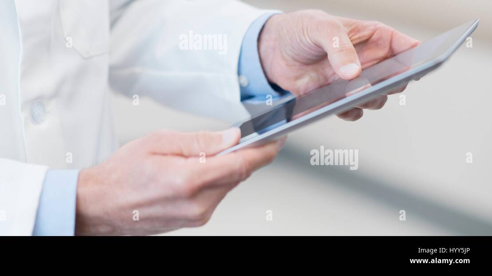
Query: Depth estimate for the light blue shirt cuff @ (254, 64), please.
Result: Approximately 753 mm.
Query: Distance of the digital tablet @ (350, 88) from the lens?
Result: Approximately 612 mm.
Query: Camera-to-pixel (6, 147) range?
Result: Approximately 694 mm.
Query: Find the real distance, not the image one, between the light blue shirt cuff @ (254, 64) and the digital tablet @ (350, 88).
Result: Approximately 156 mm.
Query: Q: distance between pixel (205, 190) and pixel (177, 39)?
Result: Approximately 245 mm.
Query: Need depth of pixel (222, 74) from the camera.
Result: Approximately 774 mm.
